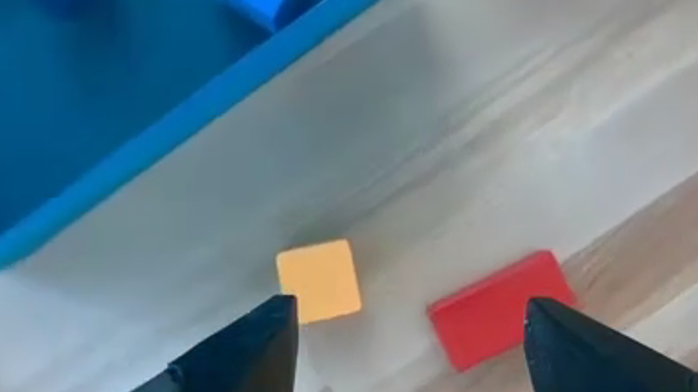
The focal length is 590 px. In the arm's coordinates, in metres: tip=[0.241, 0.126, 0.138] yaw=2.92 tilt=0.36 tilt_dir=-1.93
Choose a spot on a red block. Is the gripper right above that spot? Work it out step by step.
Red block: at (502, 308)
Where the gripper would land: (377, 269)
Error right in the picture ≈ 0.053 m
Error up in the picture ≈ -0.017 m
Picture right, in the arm's axes = (cos(yaw), sin(yaw)) = (cos(2.92), sin(2.92)) = (-0.976, 0.220)
Picture up, in the arm's axes = (-sin(yaw), cos(yaw)) = (-0.220, -0.976)
Move = error right × picture right + error up × picture up = 0.053 × (-0.976, 0.220) + (-0.017) × (-0.220, -0.976) = (-0.048, 0.028) m
Target = tip + move = (0.241, 0.126) + (-0.048, 0.028) = (0.193, 0.154) m
Distance to move = √((-0.048)² + 0.028²) = 0.056 m
Lined up (within 0.02 m)? 0.056 ≥ 0.02, so no
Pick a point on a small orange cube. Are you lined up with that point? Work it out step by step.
Small orange cube: at (321, 277)
Where the gripper would land: (377, 269)
Error right in the picture ≈ -0.024 m
Error up in the picture ≈ -0.001 m
Picture right, in the arm's axes = (cos(yaw), sin(yaw)) = (cos(2.92), sin(2.92)) = (-0.976, 0.220)
Picture up, in the arm's axes = (-sin(yaw), cos(yaw)) = (-0.220, -0.976)
Move = error right × picture right + error up × picture up = -0.024 × (-0.976, 0.220) + (-0.001) × (-0.220, -0.976) = (0.024, -0.004) m
Target = tip + move = (0.241, 0.126) + (0.024, -0.004) = (0.265, 0.122) m
Distance to move = √(0.024² + (-0.004)²) = 0.024 m
Lined up (within 0.02 m)? 0.024 ≥ 0.02, so no
